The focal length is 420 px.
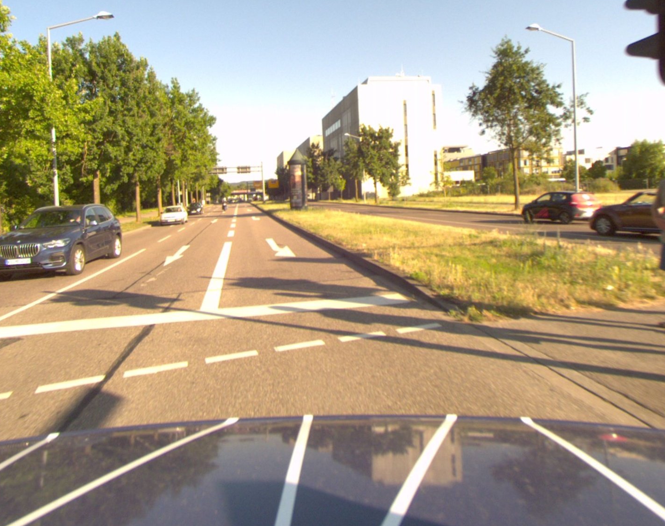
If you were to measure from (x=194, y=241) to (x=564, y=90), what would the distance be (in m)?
23.4

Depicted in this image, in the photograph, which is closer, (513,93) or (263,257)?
(263,257)

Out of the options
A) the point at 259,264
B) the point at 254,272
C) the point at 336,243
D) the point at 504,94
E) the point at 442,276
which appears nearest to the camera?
the point at 442,276

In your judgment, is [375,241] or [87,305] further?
[375,241]

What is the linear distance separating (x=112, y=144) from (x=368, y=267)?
66.6 feet

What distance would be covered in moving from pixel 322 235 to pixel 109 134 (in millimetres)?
15232

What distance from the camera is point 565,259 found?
780 centimetres

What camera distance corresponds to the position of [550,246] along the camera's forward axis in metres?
9.04

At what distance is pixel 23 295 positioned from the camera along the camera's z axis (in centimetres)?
864

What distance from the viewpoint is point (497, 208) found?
95.1 feet

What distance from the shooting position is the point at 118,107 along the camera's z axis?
20.7m

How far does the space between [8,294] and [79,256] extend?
185cm

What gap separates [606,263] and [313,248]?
725cm

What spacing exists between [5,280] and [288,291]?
7.49 m

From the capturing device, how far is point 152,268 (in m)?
11.2

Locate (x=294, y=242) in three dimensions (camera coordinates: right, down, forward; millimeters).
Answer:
(-1429, -789, 15320)

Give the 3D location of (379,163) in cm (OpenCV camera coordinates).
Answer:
(586, -1280, 5372)

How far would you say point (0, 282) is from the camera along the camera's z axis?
32.0 feet

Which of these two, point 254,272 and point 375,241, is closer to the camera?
point 254,272

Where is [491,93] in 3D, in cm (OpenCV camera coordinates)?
(968, -1041, 2547)

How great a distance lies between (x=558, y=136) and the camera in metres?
25.7

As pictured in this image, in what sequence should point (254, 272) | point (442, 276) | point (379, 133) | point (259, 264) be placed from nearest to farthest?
point (442, 276) < point (254, 272) < point (259, 264) < point (379, 133)

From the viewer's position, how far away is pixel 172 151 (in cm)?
4049
